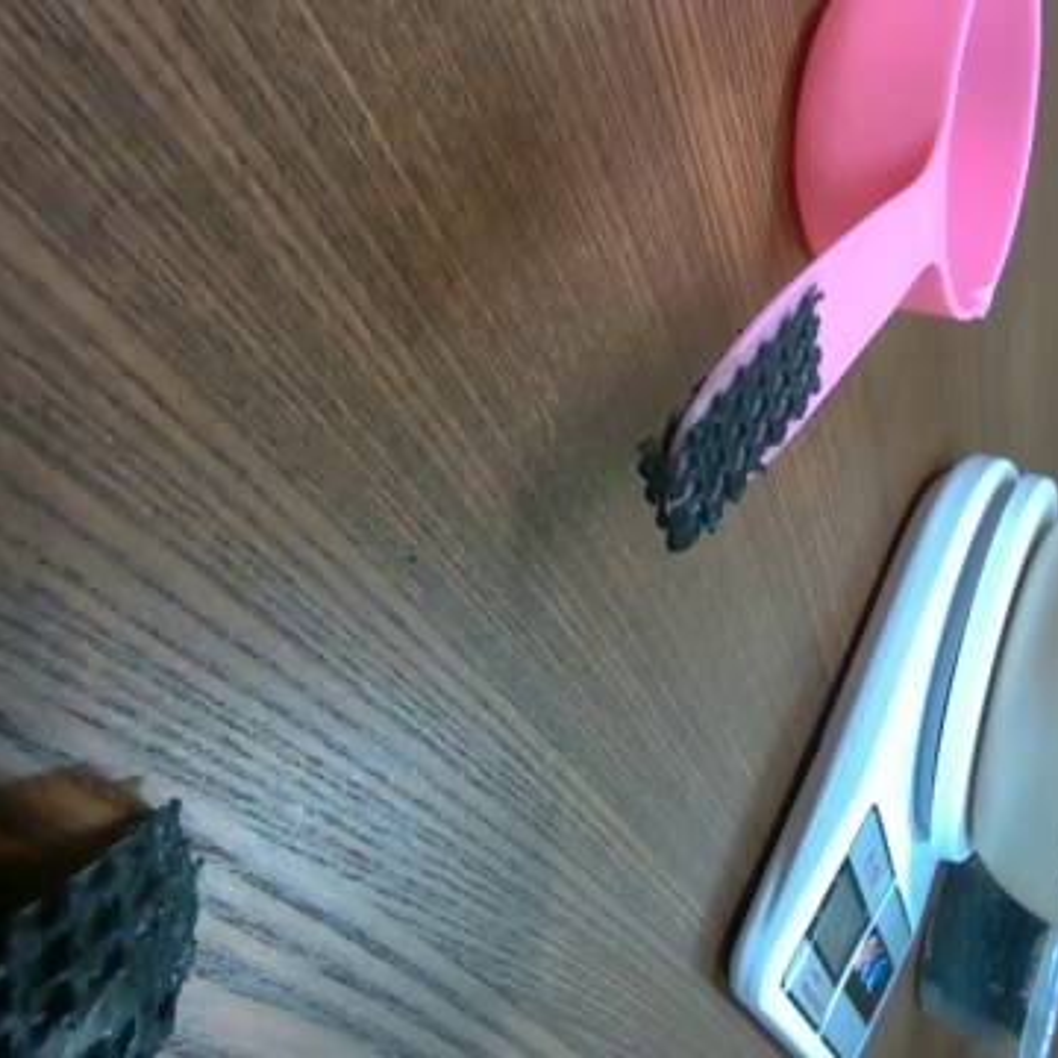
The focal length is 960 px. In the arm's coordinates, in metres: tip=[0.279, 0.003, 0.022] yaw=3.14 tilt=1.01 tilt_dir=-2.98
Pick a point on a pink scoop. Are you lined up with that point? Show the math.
Pink scoop: pixel (918, 107)
Where the gripper would land, going straight down: (344, 742)
Offset right in the picture ≈ 0.107 m
Offset up in the picture ≈ 0.080 m
Picture right, in the arm's axes = (cos(yaw), sin(yaw)) = (cos(3.14), sin(3.14)) = (-1.000, 0.002)
Picture up, in the arm's axes = (-sin(yaw), cos(yaw)) = (-0.002, -1.000)
Move = offset right × picture right + offset up × picture up = 0.107 × (-1.000, 0.002) + 0.080 × (-0.002, -1.000) = (-0.107, -0.080) m
Target = tip + move = (0.279, 0.003) + (-0.107, -0.080) = (0.172, -0.077) m
Distance to move = √((-0.107)² + (-0.080)²) = 0.134 m
Lined up (within 0.02 m)? 0.134 ≥ 0.02, so no
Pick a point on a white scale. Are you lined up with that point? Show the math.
White scale: pixel (1041, 703)
Where the gripper would land, going straight down: (344, 742)
Offset right in the picture ≈ 0.207 m
Offset up in the picture ≈ -0.074 m, ignoring height (the point only appears above the landing spot because of the viewpoint)
Picture right, in the arm's axes = (cos(yaw), sin(yaw)) = (cos(3.14), sin(3.14)) = (-1.000, 0.002)
Picture up, in the arm's axes = (-sin(yaw), cos(yaw)) = (-0.002, -1.000)
Move = offset right × picture right + offset up × picture up = 0.207 × (-1.000, 0.002) + (-0.074) × (-0.002, -1.000) = (-0.207, 0.074) m
Target = tip + move = (0.279, 0.003) + (-0.207, 0.074) = (0.072, 0.077) m
Distance to move = √((-0.207)² + 0.074²) = 0.220 m
Lined up (within 0.02 m)? 0.220 ≥ 0.02, so no
